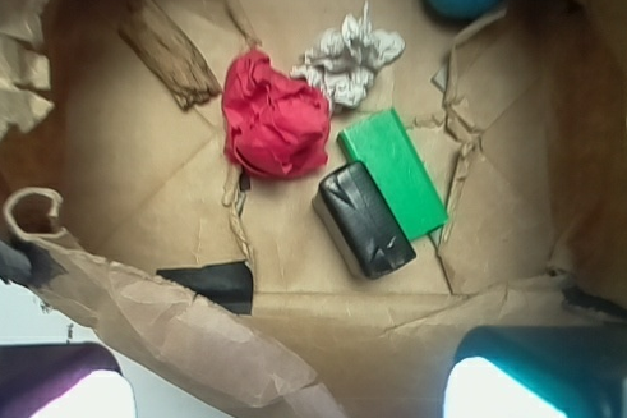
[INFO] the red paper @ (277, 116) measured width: 4 cm.
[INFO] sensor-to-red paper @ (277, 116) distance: 16 cm.
